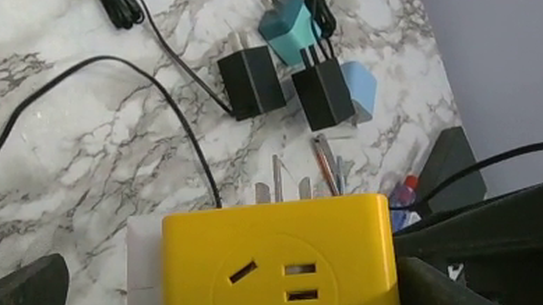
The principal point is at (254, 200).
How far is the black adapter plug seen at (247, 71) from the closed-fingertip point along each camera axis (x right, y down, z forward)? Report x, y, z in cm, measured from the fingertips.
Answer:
[0.2, -11.1, 24.2]
